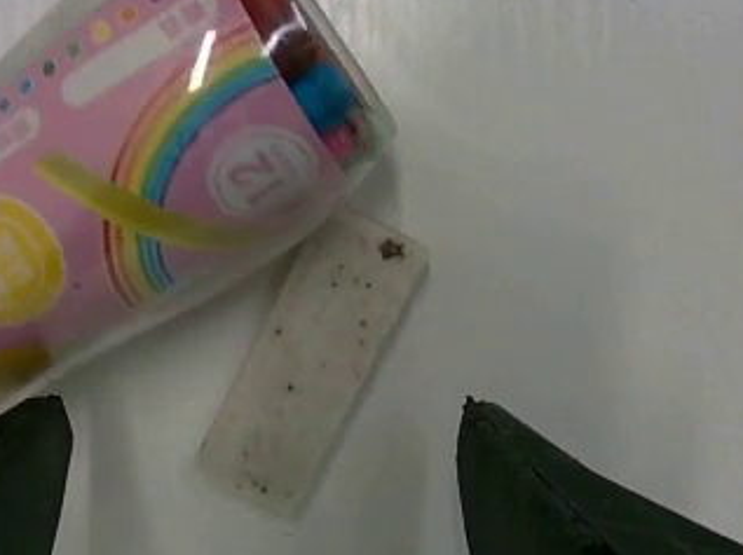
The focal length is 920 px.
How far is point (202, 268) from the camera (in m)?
0.131
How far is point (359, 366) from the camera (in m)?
0.164
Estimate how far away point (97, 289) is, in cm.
13.0
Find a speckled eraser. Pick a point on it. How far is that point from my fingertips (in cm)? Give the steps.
Where the fingertips would meet: pixel (255, 427), depth ~ 14.9 cm
Speckled eraser: pixel (352, 282), depth ~ 16.1 cm
Ahead = object depth - fingertip depth = 16.1 - 14.9 = 1.2 cm
Right of the fingertips ~ 1.6 cm
Down from the fingertips ~ -2.4 cm
Straight-line distance = sqrt(ahead**2 + right**2 + down**2) = sqrt(1.2**2 + 1.6**2 + (-2.4)**2) = 3.1 cm
